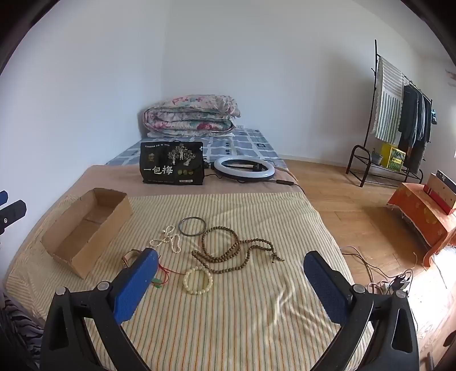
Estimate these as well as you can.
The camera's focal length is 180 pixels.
Operator: Could you tell me the width of the black snack bag? In mm, please. Roughly is fine. Digits only.
Robot: 151
